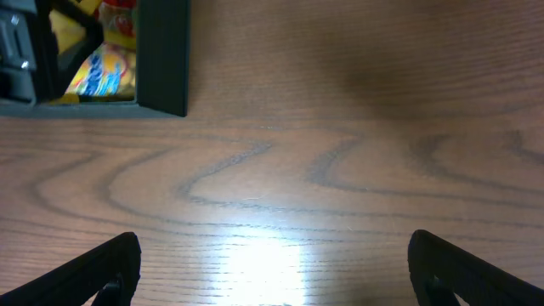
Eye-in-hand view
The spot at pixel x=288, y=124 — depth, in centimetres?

27.2cm

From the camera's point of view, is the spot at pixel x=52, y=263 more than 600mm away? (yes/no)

No

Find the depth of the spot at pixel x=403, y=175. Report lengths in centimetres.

25.4cm

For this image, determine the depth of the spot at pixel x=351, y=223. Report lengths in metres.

0.261m

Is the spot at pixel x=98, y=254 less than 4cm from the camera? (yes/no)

No

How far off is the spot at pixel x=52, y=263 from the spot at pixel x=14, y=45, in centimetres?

28.2cm

